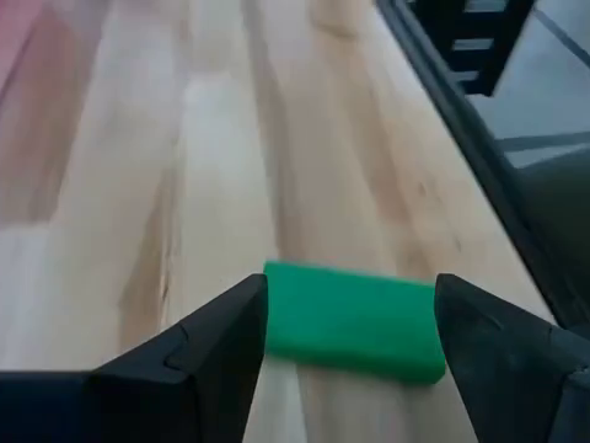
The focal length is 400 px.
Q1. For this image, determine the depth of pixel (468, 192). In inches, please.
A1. I'd say 7.1 inches.

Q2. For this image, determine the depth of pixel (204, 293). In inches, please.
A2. I'd say 5.8 inches.

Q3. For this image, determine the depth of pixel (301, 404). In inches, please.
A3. I'd say 4.9 inches.

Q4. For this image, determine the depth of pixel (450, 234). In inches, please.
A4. I'd say 6.5 inches.

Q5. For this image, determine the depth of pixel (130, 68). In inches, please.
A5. I'd say 9.3 inches.

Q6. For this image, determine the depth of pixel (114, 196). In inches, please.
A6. I'd say 6.9 inches.

